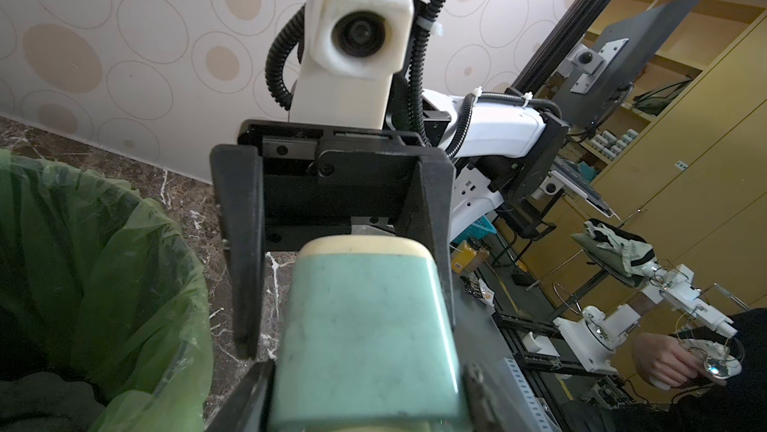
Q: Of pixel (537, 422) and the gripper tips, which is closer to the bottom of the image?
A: pixel (537, 422)
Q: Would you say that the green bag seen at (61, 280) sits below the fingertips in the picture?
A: no
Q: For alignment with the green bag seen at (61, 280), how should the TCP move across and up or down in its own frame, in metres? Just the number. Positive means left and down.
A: +0.226, +0.069
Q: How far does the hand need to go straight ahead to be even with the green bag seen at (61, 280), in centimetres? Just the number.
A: 12.0
